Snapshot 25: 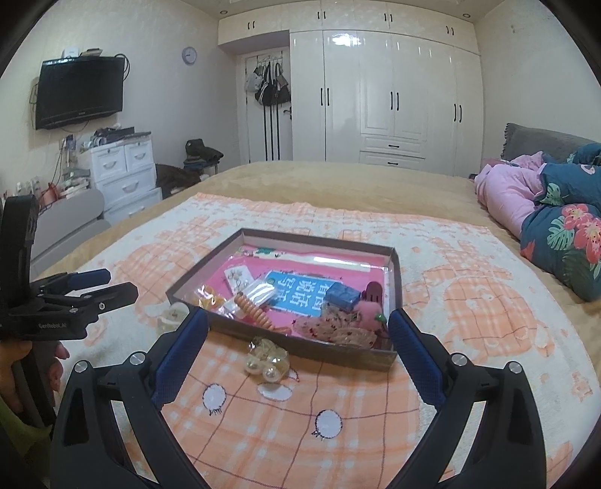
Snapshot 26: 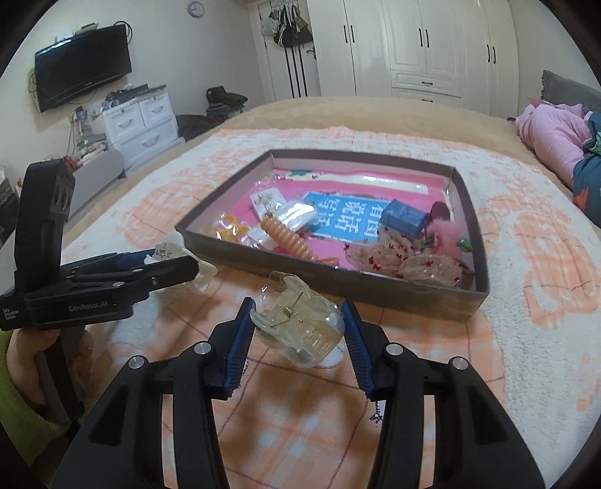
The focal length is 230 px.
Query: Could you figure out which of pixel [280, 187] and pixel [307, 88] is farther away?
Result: pixel [307, 88]
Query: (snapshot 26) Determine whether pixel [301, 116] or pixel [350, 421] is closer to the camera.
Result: pixel [350, 421]
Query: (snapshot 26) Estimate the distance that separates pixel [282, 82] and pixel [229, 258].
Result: 3.38 m
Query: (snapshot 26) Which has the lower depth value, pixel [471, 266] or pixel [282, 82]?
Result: pixel [471, 266]
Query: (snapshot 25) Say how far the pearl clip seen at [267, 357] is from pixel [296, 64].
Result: 2.91 m
